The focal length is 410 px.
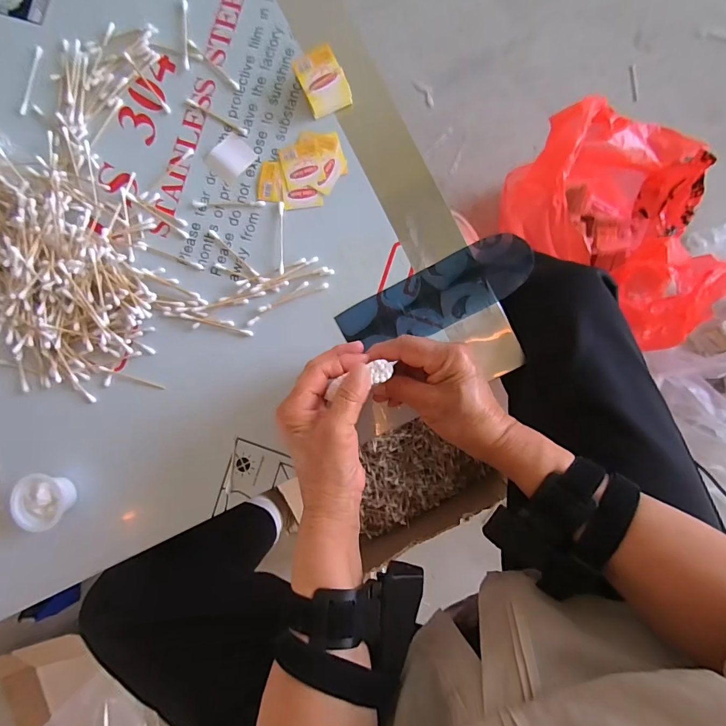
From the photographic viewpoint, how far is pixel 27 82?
0.43 metres

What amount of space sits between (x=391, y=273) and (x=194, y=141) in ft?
0.80

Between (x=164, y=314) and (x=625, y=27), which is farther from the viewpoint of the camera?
(x=625, y=27)

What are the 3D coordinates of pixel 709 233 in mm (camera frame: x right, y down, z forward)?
(657, -245, 781)

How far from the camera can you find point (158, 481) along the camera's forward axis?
0.42 m

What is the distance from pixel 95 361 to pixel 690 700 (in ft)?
1.67

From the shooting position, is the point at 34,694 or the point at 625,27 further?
the point at 34,694

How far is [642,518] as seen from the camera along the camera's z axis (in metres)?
0.27

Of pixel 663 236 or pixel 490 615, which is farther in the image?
pixel 663 236

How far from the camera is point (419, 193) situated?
0.40 metres

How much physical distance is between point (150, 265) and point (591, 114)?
0.60m

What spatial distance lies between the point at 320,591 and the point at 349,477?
7.8 centimetres

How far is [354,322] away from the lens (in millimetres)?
405

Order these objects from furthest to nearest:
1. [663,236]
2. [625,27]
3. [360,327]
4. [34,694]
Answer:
[34,694] → [625,27] → [663,236] → [360,327]

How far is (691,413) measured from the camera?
616 millimetres

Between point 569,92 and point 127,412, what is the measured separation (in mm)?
990

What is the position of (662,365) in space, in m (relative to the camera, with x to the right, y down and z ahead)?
(0.480, 0.005, 0.661)

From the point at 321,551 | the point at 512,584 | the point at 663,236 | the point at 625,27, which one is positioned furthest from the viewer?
the point at 625,27

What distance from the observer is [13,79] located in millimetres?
435

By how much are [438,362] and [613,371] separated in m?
0.15

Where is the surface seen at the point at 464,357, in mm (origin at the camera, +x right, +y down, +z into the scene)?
(78, -4, 314)

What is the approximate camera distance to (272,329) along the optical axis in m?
0.41

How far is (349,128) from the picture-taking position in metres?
0.41
